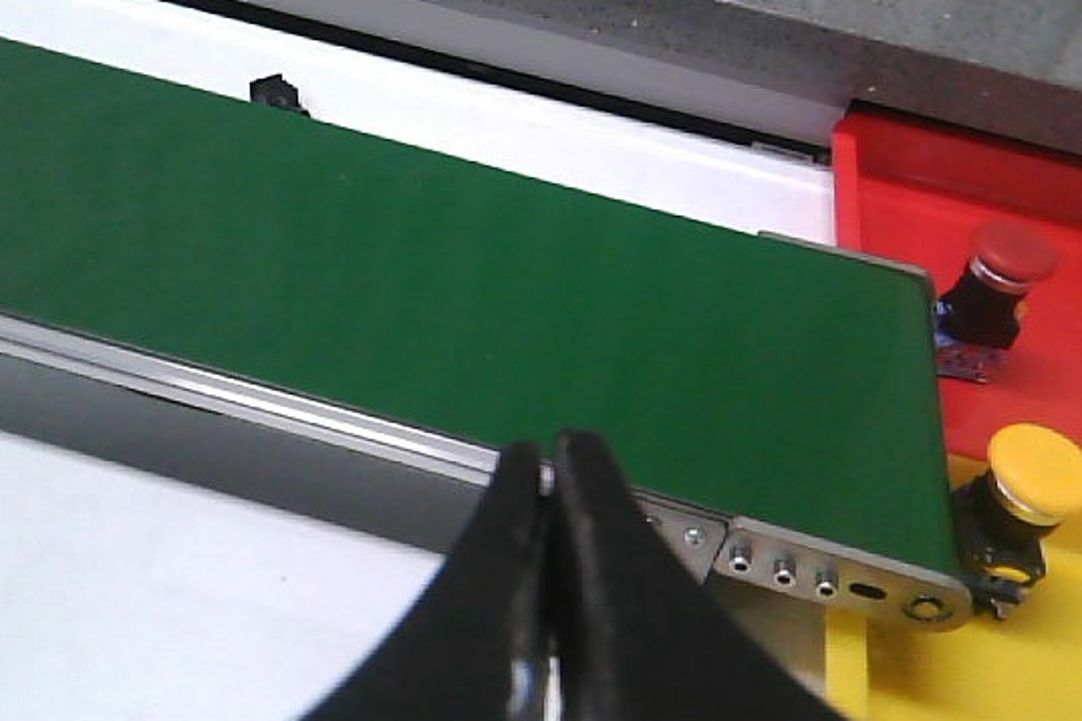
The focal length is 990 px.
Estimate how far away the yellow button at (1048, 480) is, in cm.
33.6
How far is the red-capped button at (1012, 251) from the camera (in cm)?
43.5
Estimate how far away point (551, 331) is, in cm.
37.3
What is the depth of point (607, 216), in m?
0.428
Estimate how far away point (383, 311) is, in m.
0.367
